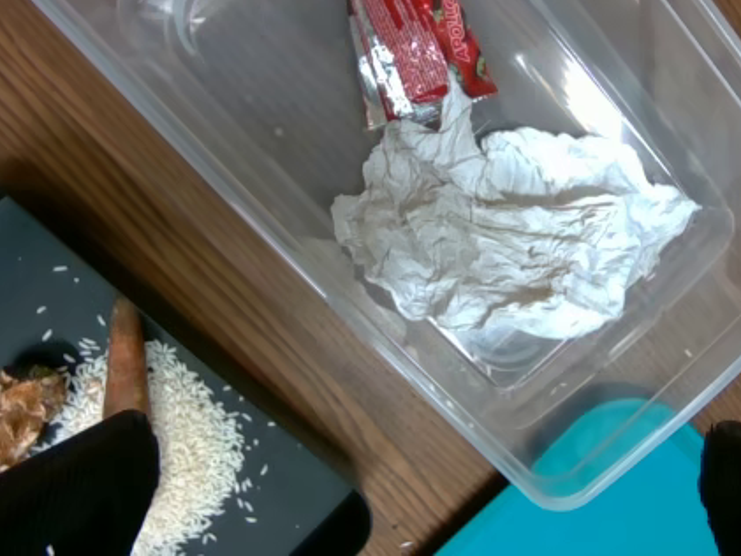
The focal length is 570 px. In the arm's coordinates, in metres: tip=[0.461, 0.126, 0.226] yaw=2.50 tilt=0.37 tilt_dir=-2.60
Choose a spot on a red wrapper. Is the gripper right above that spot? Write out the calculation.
Red wrapper: pixel (416, 43)
Going straight down, the gripper lands at: (374, 267)
Error right in the picture: about 0.020 m
Error up in the picture: about 0.107 m
Picture right, in the arm's axes = (cos(yaw), sin(yaw)) = (cos(2.50), sin(2.50)) = (-0.801, 0.598)
Picture up, in the arm's axes = (-sin(yaw), cos(yaw)) = (-0.598, -0.801)
Move = error right * picture right + error up * picture up = 0.020 * (-0.801, 0.598) + 0.107 * (-0.598, -0.801) = (-0.080, -0.074) m
Goal = tip + move = (0.461, 0.126) + (-0.080, -0.074) = (0.381, 0.052) m
Distance to move = sqrt((-0.080)^2 + (-0.074)^2) = 0.109 m
Lined up (within 0.02 m)? 0.109 >= 0.02, so no
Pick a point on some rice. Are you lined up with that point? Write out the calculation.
Rice: pixel (196, 430)
Going straight down, the gripper lands at: (374, 267)
Error right in the picture: about -0.098 m
Error up in the picture: about -0.097 m
Picture right, in the arm's axes = (cos(yaw), sin(yaw)) = (cos(2.50), sin(2.50)) = (-0.801, 0.598)
Picture up, in the arm's axes = (-sin(yaw), cos(yaw)) = (-0.598, -0.801)
Move = error right * picture right + error up * picture up = -0.098 * (-0.801, 0.598) + (-0.097) * (-0.598, -0.801) = (0.137, 0.019) m
Goal = tip + move = (0.461, 0.126) + (0.137, 0.019) = (0.598, 0.145) m
Distance to move = sqrt(0.137^2 + 0.019^2) = 0.138 m
Lined up (within 0.02 m)? 0.138 >= 0.02, so no
